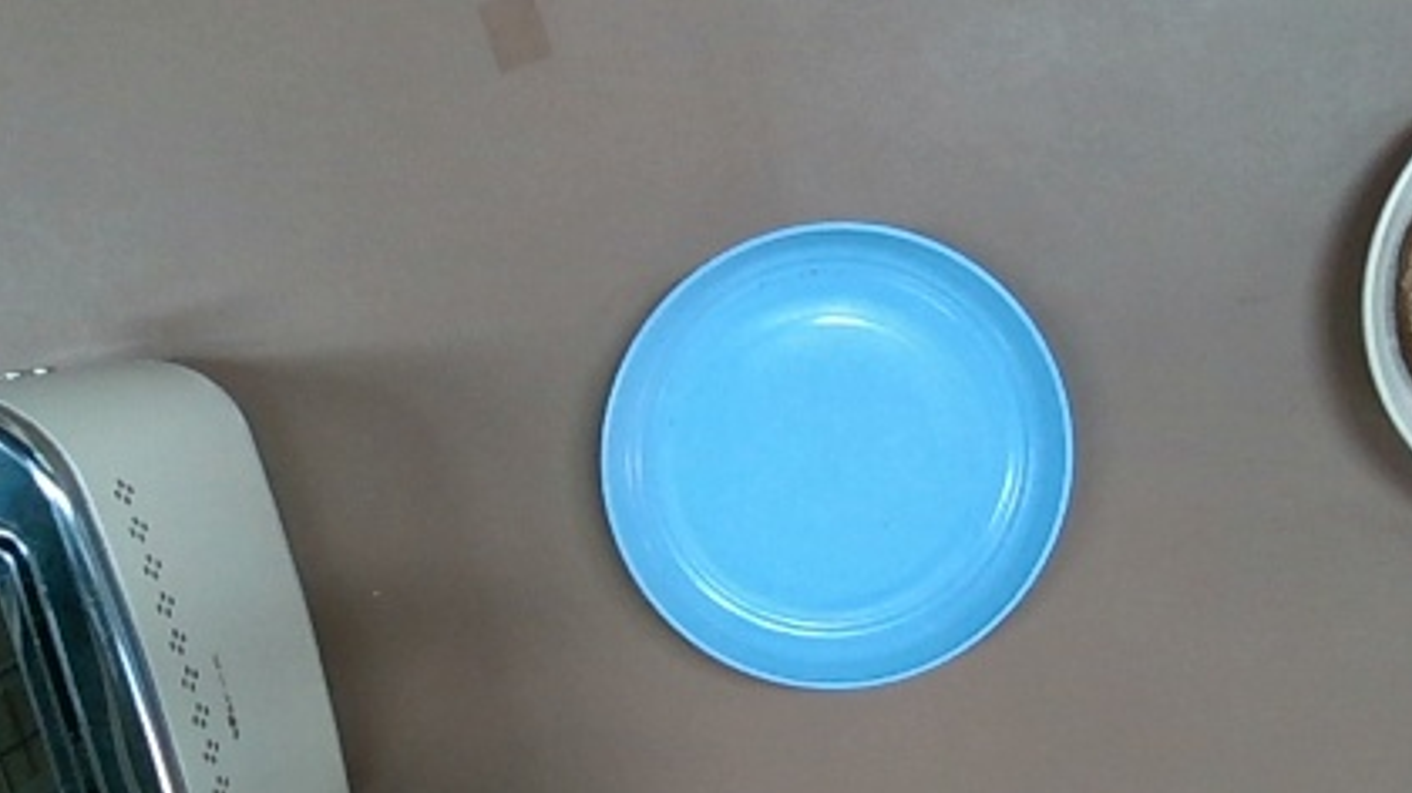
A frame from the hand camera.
**Question:** One statement says the toaster is right of the image centre; another says it is left. Which should be accepted, the first or the second?
**Answer:** the second

**Question:** When adding a border on one side to centre the toaster, which side gets the border, right or left?
**Answer:** left

